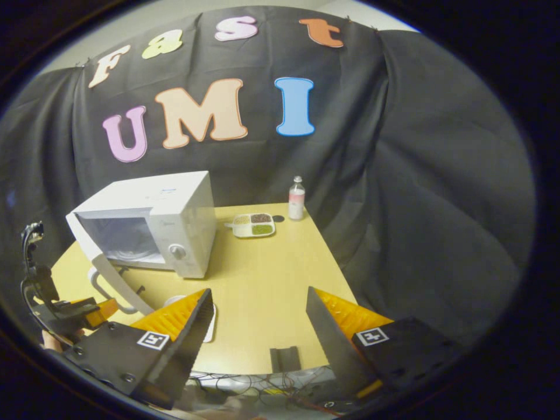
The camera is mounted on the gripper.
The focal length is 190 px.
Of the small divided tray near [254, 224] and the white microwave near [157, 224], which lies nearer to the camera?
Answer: The white microwave, it seems.
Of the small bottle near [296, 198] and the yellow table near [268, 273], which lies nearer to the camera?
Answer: The yellow table, it seems.
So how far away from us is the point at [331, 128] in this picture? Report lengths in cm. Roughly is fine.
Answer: The camera is 73 centimetres from the point at [331, 128].
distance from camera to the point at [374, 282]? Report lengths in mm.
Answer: It's about 842 millimetres away.
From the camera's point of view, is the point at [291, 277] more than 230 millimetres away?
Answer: Yes.
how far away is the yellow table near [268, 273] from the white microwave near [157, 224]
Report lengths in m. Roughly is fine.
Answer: Just about 0.34 metres.
